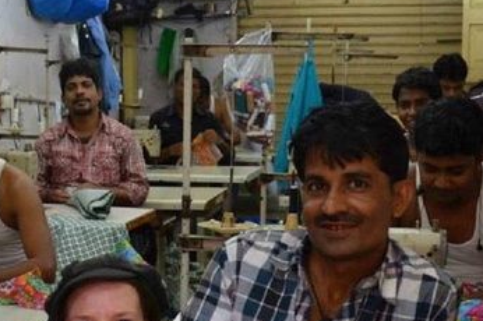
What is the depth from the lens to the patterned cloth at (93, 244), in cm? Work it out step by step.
Opposite edges: (55, 254), (140, 254)
Actual size parallel to the image plane ≈ 33.3 cm
Size in pixels = 140 - 55 = 85 px
Focal length ≈ 1040 px
Depth = focal length * actual size / size in pixels = 1040 * 33.3 / 85 = 407.4 cm
